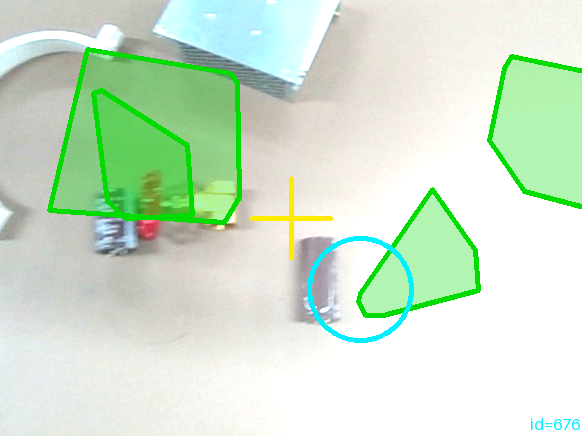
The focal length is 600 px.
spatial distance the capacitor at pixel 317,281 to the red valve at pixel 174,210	12.2 cm
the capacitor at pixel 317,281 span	6.4 cm
